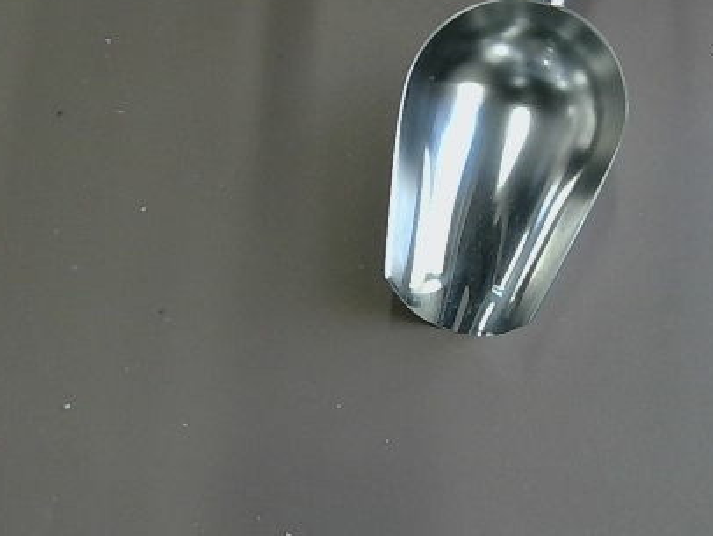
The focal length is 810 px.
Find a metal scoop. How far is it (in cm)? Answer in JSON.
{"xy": [501, 183], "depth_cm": 36.3}
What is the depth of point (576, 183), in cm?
35.5
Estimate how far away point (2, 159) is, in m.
0.399
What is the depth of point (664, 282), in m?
0.371
